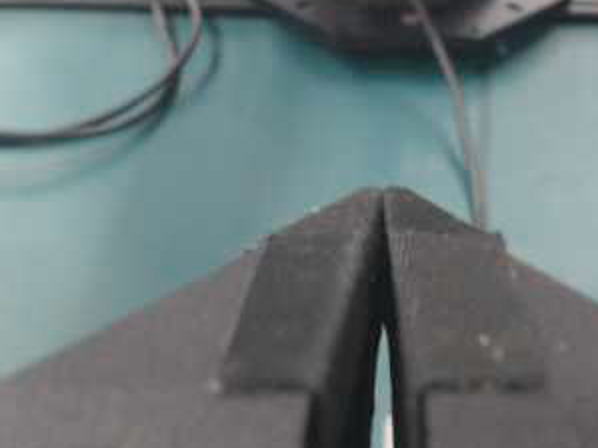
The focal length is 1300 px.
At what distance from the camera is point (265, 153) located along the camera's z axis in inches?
25.28

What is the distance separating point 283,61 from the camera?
722 millimetres

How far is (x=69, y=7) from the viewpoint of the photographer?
0.773 meters

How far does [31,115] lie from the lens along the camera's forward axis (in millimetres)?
675

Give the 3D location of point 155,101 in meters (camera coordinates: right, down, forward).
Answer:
(-0.075, -0.064, 0.683)

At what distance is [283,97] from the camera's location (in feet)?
2.256

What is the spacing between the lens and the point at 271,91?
694mm

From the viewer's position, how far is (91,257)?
576mm

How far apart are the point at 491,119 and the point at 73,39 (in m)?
0.245

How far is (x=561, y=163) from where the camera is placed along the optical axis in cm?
62.1

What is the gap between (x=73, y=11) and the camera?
0.772 meters

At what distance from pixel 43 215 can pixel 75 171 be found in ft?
0.125

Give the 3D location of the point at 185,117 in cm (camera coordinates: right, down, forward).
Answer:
(-5.8, -5.5, 67.3)

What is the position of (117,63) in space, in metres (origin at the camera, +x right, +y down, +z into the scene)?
(-0.099, -0.088, 0.718)

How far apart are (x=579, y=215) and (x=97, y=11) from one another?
331 mm
